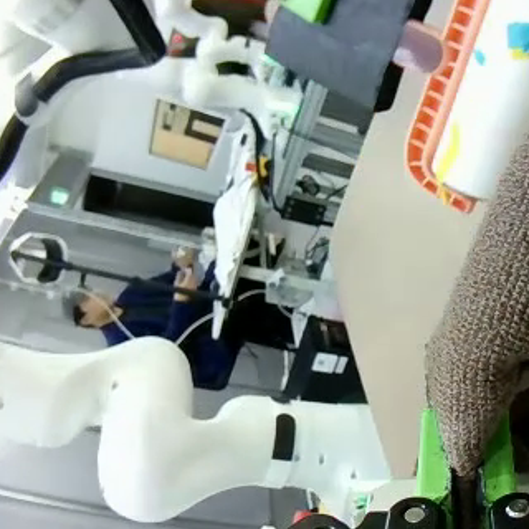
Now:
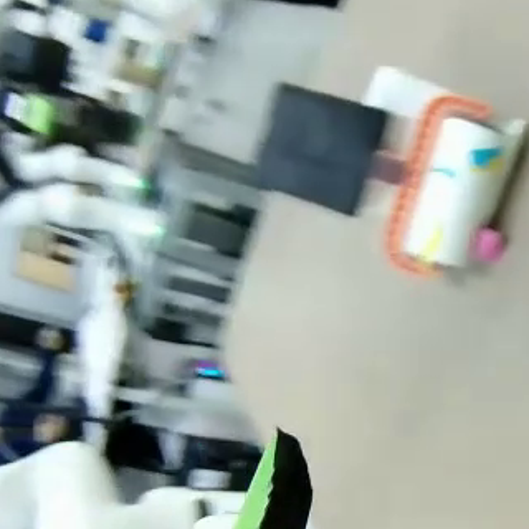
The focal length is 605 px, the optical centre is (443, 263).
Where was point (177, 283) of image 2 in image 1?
[314, 162]
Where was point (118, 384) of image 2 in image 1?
[243, 263]
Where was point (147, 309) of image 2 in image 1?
[279, 189]
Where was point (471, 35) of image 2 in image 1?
out of view
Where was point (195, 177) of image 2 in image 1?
hidden
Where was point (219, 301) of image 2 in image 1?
hidden
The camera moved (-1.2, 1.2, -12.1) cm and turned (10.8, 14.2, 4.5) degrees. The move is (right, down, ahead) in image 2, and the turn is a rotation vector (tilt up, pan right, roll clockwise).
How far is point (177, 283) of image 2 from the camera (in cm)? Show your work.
Match in image 1: (314, 162)
Lens distortion: too large to triangulate
Depth ≈ 197.0 cm
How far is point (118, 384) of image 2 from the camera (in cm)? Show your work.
Match in image 1: (243, 263)
Lens distortion: too large to triangulate
Depth ≈ 196.4 cm
